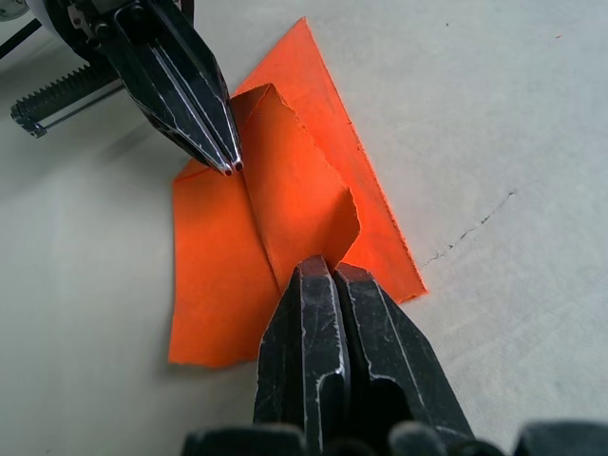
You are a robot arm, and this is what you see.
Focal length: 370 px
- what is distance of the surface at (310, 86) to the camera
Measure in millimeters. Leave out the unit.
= 144
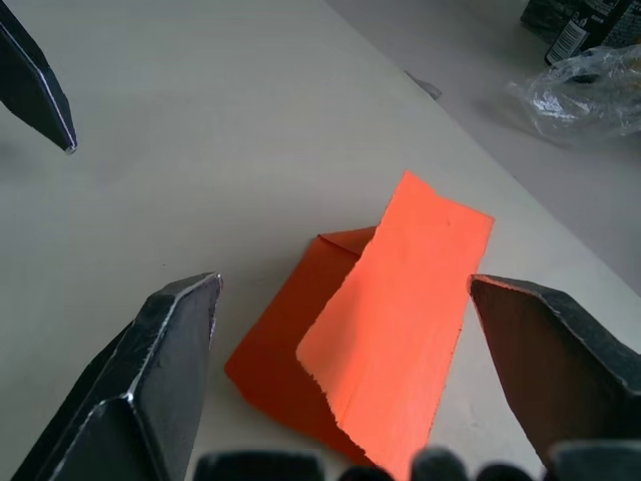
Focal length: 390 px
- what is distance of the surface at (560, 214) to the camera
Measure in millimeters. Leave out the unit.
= 213
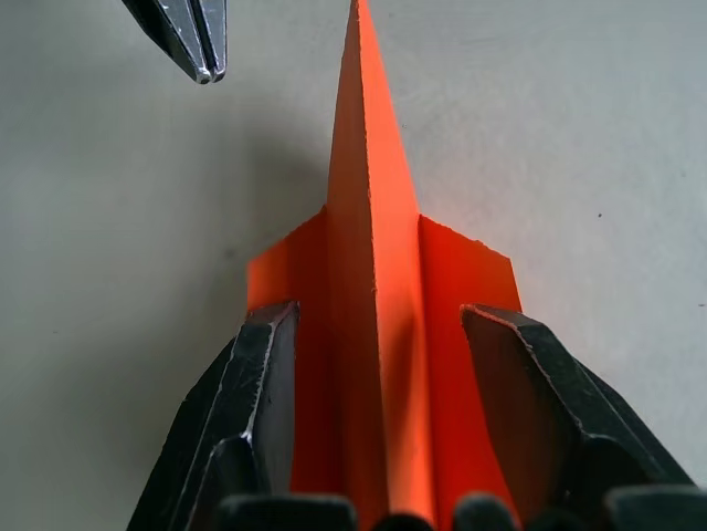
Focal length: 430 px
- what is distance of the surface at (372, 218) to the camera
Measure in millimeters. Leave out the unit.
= 88
